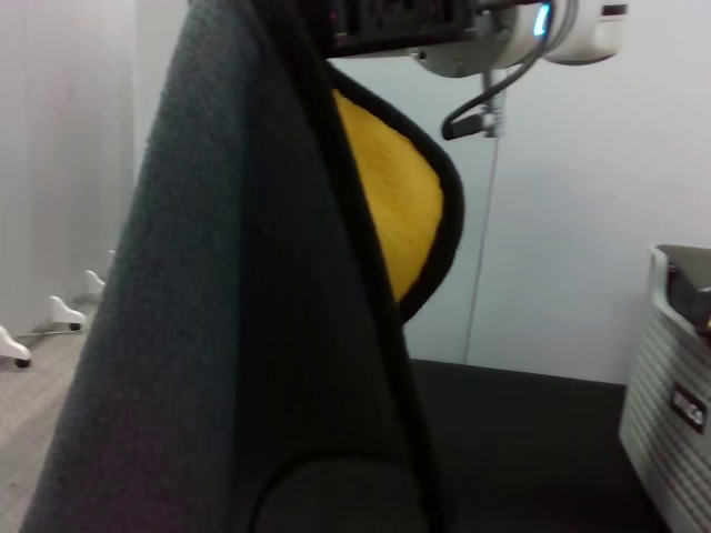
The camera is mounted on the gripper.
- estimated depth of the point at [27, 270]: 235.1 cm
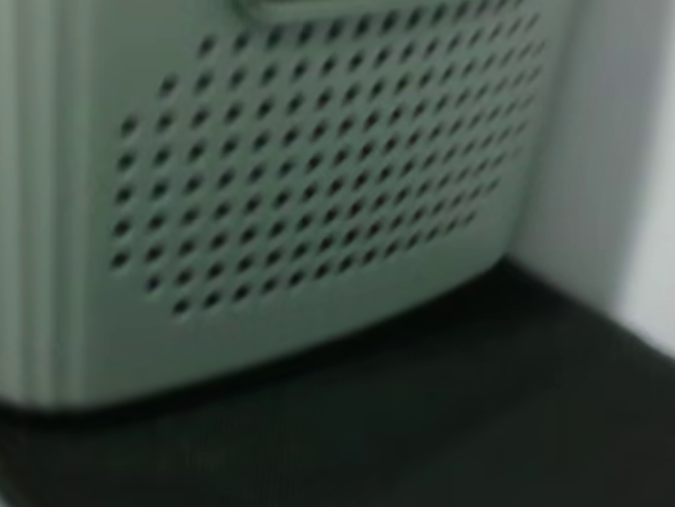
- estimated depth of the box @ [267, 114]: 30.7 cm
